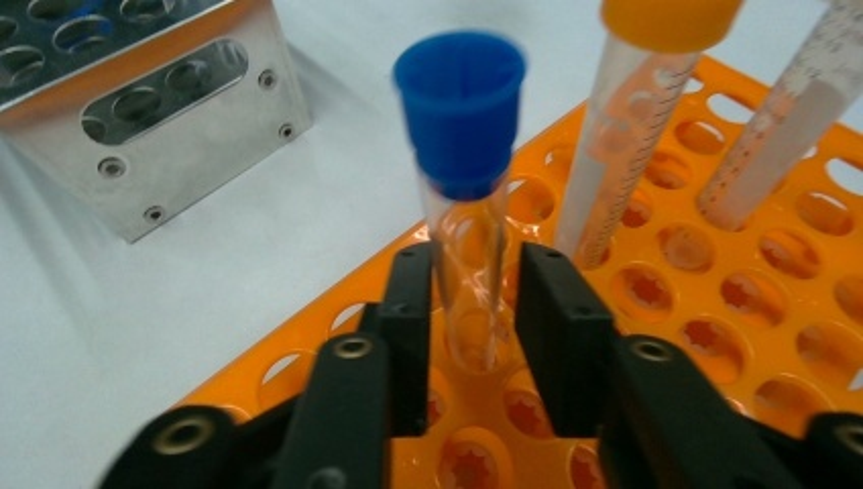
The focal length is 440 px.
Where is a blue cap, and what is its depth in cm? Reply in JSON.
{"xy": [458, 70], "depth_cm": 5.2}
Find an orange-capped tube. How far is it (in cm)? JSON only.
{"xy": [666, 25], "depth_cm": 6.7}
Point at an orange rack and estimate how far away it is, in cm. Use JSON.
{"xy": [748, 294], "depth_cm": 13.1}
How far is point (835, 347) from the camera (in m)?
0.12
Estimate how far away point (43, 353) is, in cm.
17.0
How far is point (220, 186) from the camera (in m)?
0.21
